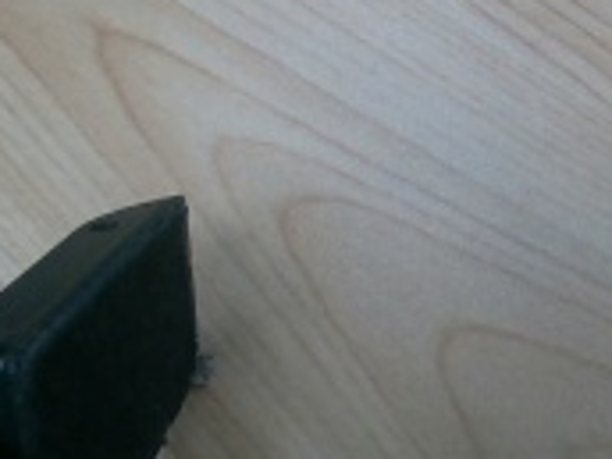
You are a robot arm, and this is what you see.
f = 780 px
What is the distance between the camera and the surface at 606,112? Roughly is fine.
0.11 m.
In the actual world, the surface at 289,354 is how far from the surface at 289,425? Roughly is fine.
0.01 m.
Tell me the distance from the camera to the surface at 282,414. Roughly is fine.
0.10 m.
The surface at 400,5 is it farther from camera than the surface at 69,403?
Yes.
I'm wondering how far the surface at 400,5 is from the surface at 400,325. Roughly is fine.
0.06 m.
